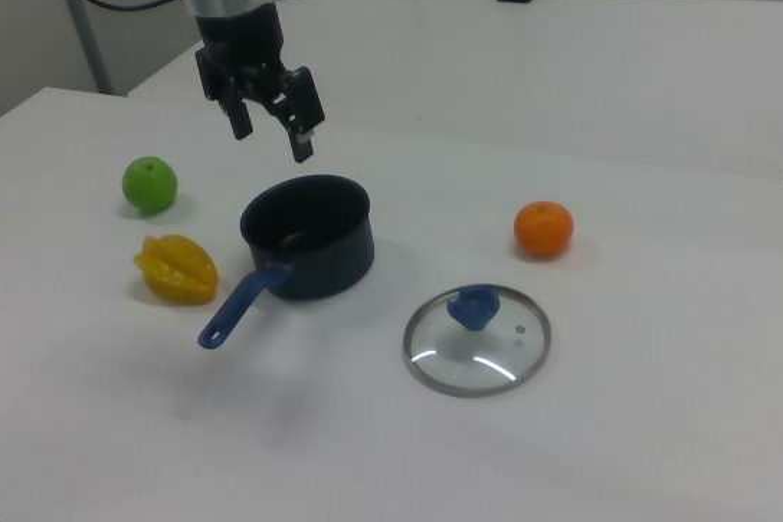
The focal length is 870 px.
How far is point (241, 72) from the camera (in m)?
0.854
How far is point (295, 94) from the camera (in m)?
0.815
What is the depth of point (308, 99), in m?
0.829
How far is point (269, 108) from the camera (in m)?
0.845
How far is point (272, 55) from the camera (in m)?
0.823
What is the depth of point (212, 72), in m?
0.897
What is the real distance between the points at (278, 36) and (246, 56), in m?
0.039
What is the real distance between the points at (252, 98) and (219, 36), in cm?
8.7
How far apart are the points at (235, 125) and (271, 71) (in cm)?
11.7
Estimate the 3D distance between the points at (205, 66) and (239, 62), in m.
0.092
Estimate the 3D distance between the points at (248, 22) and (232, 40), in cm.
2.3
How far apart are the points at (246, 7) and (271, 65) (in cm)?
6.7
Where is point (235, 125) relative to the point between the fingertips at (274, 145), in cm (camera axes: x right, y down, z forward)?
-4.2, -2.2, 0.9
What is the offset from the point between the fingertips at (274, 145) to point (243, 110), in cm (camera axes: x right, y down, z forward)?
-3.4, -3.9, 1.2
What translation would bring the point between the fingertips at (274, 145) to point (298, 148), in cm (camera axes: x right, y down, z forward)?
3.0, 0.4, -4.3
